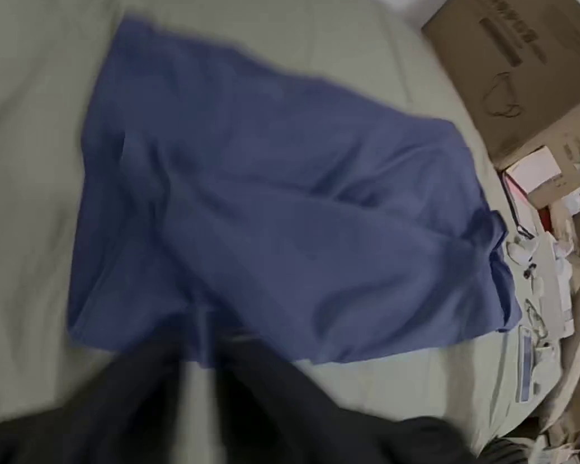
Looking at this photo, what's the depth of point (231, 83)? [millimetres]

285

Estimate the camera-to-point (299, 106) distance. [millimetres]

334

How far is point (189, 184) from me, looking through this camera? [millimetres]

220

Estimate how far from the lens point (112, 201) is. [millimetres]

187

